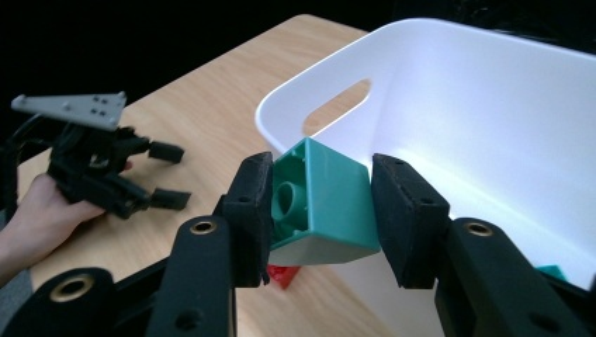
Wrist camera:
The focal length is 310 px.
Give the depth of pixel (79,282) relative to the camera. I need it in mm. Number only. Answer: 59
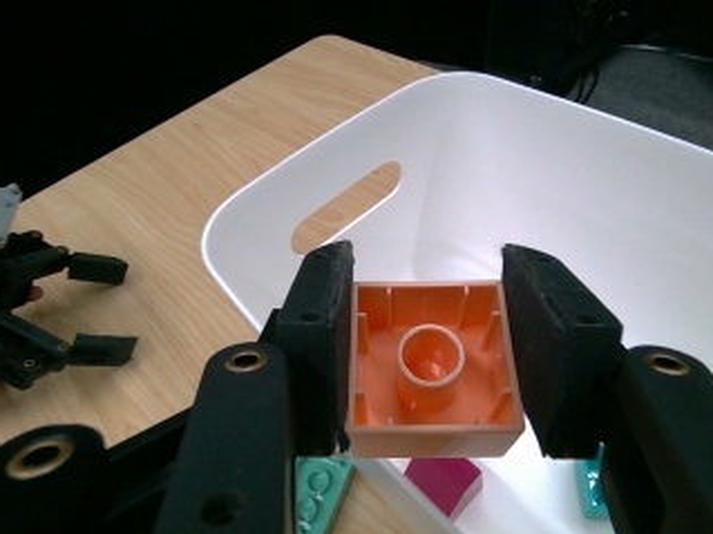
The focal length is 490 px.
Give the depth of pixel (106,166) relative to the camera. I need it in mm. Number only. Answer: 540
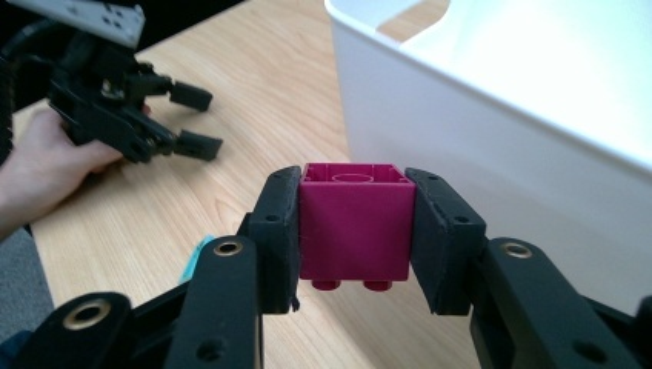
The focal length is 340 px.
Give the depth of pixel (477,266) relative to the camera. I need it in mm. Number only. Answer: 73
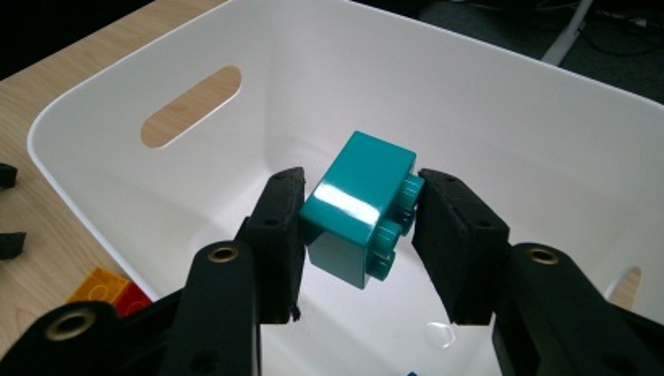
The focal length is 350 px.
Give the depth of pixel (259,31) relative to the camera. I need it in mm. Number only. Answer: 245
